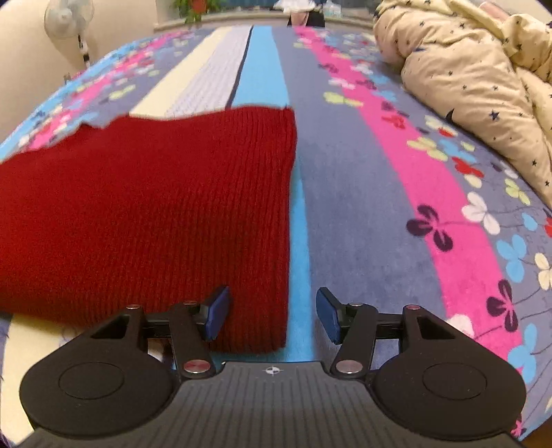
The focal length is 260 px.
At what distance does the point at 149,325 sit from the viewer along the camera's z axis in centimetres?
8.2

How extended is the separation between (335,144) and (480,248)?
0.234 m

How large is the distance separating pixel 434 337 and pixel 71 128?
64.7 centimetres

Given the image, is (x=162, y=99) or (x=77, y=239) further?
(x=162, y=99)

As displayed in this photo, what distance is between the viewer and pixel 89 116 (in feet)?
1.407

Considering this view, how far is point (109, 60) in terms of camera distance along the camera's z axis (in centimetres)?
81.7

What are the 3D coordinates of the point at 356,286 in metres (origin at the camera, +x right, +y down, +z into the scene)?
(0.069, 0.046, 0.203)

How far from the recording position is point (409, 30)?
16.45 inches

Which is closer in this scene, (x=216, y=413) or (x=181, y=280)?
(x=216, y=413)

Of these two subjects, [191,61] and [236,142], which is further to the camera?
[191,61]

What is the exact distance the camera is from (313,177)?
0.283 metres

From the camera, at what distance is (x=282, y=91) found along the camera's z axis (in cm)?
45.0

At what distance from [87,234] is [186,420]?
197 mm

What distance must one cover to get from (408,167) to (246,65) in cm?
50.1

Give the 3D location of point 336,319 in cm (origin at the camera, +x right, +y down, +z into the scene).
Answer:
(2.4, 3.3, 9.1)

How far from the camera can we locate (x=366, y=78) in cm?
56.9

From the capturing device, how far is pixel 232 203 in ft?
0.623
